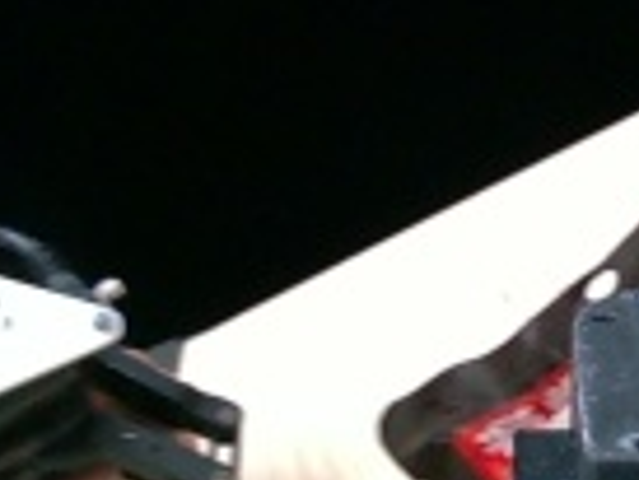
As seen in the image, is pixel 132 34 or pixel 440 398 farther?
pixel 132 34

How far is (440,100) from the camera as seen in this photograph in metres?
1.186

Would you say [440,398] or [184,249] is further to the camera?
[184,249]

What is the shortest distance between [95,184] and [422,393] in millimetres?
983

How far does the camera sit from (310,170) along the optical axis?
1190 mm

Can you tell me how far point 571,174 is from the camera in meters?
0.557

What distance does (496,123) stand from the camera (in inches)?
47.54

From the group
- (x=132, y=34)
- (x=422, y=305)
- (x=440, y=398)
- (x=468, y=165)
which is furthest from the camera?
(x=468, y=165)

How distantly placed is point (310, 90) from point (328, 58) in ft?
0.136

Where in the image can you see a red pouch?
(506,421)

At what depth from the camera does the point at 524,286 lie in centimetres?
48.6

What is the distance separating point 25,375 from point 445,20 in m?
0.929

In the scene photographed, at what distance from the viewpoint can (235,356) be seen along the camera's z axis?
1.819ft

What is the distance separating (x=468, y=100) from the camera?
119.2 centimetres

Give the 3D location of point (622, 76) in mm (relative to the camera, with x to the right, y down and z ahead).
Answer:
(371, -204, 1214)

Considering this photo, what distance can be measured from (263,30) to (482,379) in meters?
0.953

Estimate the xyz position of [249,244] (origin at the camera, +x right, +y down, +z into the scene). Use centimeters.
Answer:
(-7.3, 0.6, 120.9)

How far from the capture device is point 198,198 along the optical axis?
46.44 inches
